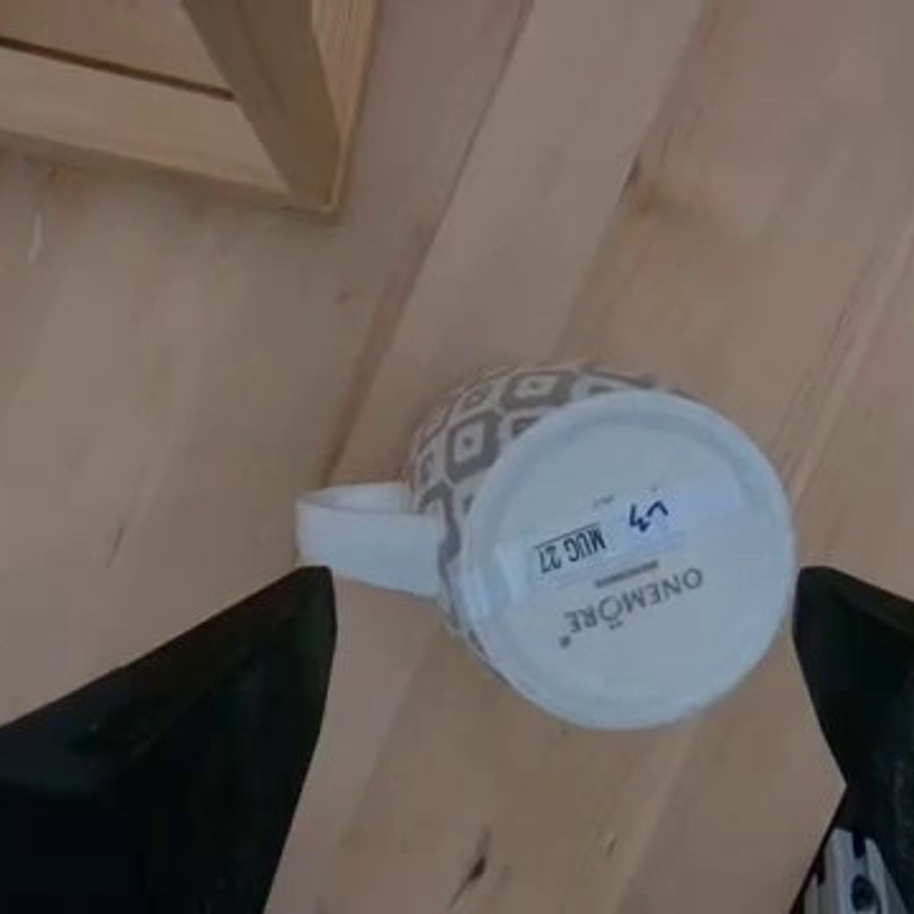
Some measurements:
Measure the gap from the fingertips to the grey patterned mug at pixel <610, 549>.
0.047 metres

